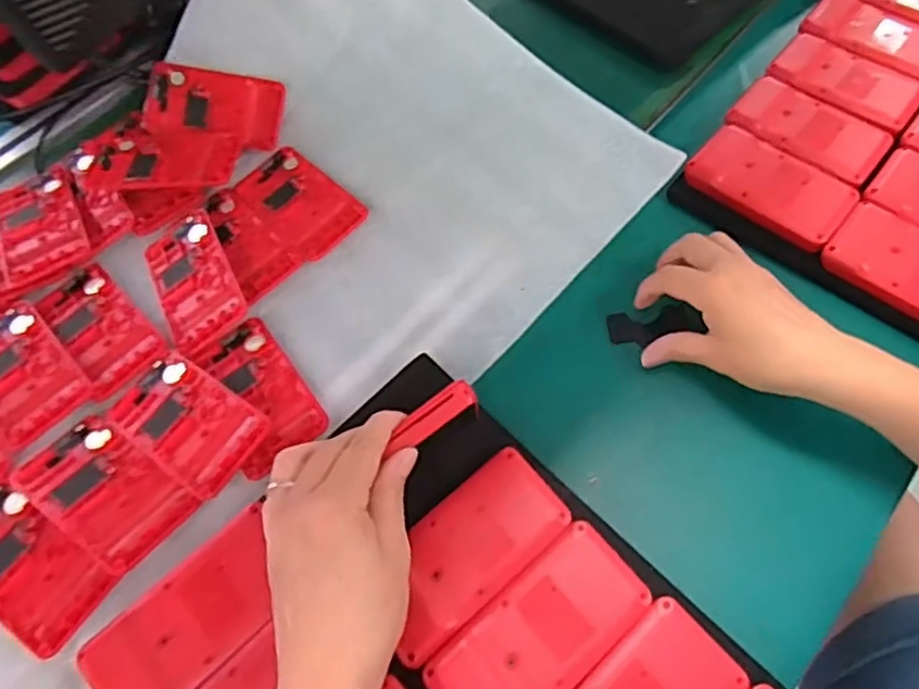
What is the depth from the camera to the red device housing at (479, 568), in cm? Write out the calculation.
Edge pixels: (397, 657), (563, 501)
Real size across the line of sight ≈ 13.6 cm
Apparent size = √((563 - 397)² + (657 - 501)²) = 228 px
Focal length ≈ 700 px
Depth = focal length · real size / apparent size = 700 · 13.6 / 228 = 41.8 cm
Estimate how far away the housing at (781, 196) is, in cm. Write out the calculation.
Edge pixels: (700, 148), (839, 225)
Real size across the line of sight ≈ 12.3 cm
Apparent size = √((839 - 700)² + (225 - 148)²) = 159 px
Depth = focal length · real size / apparent size = 700 · 12.3 / 159 = 54.2 cm
